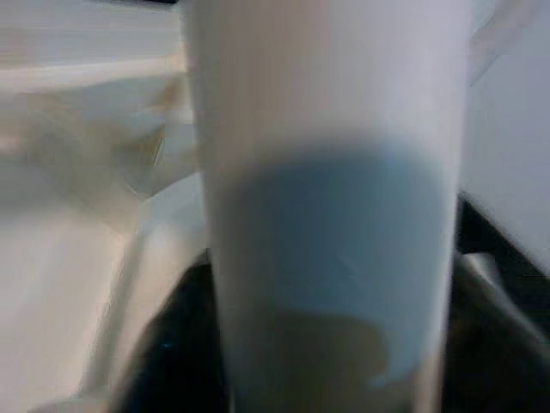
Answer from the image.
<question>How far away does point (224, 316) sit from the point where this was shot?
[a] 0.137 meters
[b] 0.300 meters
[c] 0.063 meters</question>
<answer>[c] 0.063 meters</answer>
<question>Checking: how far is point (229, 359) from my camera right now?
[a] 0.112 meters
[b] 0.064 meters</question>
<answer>[b] 0.064 meters</answer>
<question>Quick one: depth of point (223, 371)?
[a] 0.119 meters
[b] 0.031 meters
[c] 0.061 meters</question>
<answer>[c] 0.061 meters</answer>
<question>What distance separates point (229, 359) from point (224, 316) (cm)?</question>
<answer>0.8 centimeters</answer>
